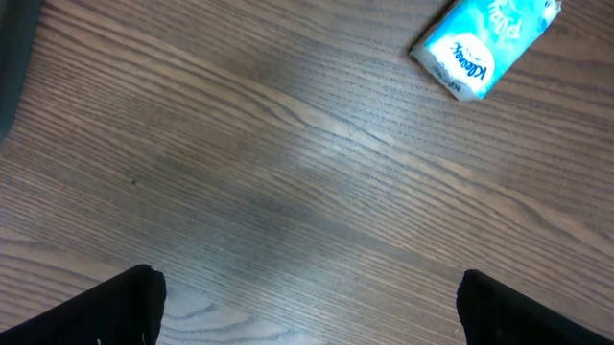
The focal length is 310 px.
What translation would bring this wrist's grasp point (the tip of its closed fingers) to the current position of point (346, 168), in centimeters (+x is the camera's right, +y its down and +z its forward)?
(2.9, -3.7, 12.8)

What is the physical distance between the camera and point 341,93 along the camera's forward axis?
0.706ft

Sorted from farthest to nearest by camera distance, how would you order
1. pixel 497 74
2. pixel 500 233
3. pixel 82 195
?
pixel 500 233 > pixel 82 195 > pixel 497 74

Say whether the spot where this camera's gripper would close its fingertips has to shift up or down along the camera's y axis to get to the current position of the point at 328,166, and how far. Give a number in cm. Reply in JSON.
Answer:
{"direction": "up", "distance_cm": 3.9}

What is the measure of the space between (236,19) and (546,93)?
22.5 cm

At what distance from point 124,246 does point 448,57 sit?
25.3 centimetres

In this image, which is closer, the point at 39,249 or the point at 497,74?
the point at 497,74

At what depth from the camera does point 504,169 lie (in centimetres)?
22.9

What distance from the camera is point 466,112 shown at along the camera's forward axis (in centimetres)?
22.2

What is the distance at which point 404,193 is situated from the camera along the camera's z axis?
8.97 inches

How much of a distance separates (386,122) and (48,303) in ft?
0.911

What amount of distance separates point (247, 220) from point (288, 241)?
0.109 ft

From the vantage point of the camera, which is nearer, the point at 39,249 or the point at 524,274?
the point at 39,249

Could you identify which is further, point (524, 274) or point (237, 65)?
point (524, 274)

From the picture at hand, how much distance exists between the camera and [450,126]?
8.77 inches

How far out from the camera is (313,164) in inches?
8.71

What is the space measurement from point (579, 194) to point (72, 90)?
1.223 ft

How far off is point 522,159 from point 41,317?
27.3 cm

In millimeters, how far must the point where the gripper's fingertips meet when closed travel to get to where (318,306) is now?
157

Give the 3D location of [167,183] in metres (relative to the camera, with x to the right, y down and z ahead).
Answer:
(-0.098, 0.007, 0.218)

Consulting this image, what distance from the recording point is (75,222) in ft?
0.716

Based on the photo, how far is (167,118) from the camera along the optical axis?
0.211 m

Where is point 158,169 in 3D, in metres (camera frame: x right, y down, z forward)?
(-0.104, -0.003, 0.216)

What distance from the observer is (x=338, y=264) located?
233mm

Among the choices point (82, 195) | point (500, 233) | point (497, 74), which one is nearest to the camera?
point (497, 74)

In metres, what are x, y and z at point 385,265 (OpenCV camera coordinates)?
(0.058, 0.070, 0.235)

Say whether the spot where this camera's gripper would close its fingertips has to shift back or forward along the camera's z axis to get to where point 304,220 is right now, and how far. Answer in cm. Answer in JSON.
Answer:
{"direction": "forward", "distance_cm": 13.1}
